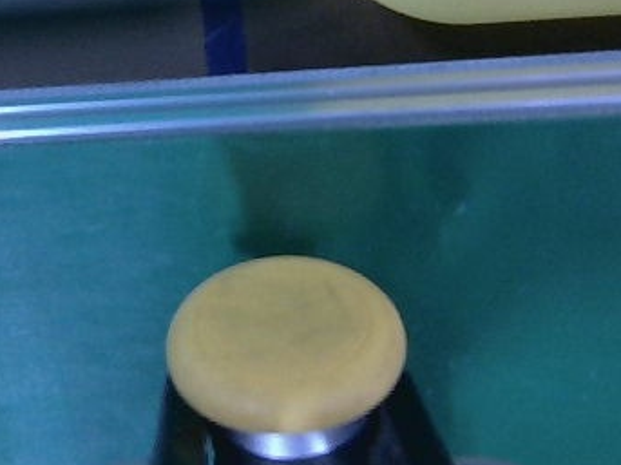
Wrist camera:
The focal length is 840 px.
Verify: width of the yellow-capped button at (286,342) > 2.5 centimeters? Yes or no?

Yes.

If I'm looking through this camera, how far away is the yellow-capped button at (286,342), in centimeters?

Roughly 13.6 centimeters from the viewpoint.

